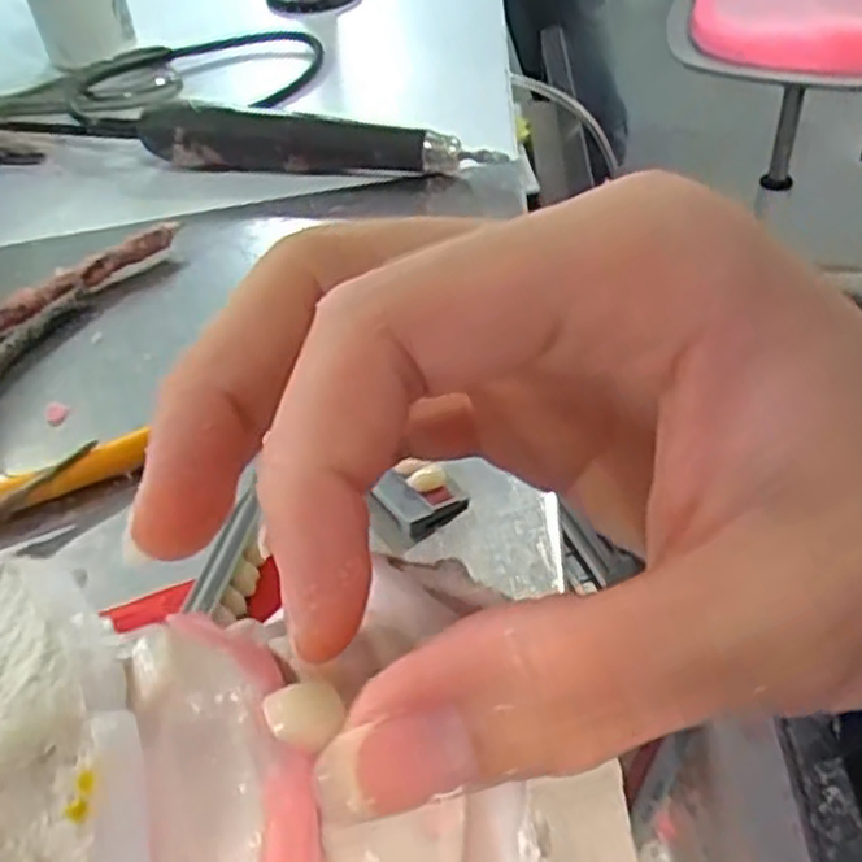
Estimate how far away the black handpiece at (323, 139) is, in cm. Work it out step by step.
Endpoints: (136, 125), (507, 162)
Physical size ≈ 16.6 cm
Size in pixels = √((507 - 136)² + (162 - 125)²) = 373 px
Focal length ≈ 890 px
Distance from the camera = focal length · physical size / size in pixels = 890 · 16.6 / 373 = 39.6 cm
